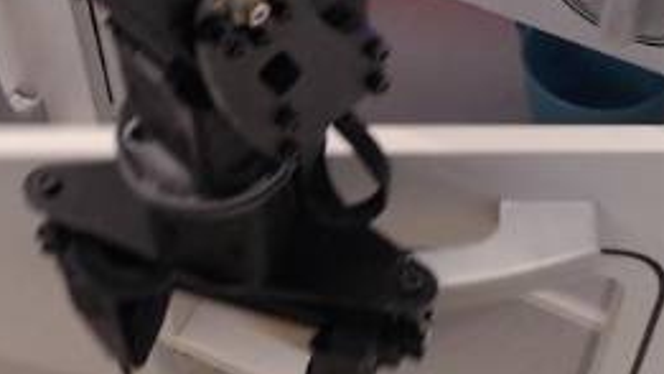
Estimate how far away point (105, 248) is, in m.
0.381
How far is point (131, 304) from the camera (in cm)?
39.7
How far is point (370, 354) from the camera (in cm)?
36.5
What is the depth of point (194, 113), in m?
0.298
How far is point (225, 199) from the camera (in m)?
0.320
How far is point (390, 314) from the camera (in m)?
0.373
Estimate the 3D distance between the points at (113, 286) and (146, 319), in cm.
3.7
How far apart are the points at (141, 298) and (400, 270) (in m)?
0.081
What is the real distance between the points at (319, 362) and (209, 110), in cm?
9.9
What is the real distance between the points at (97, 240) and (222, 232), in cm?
5.0
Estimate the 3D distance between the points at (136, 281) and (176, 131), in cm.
9.7
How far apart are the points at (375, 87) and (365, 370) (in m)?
0.082
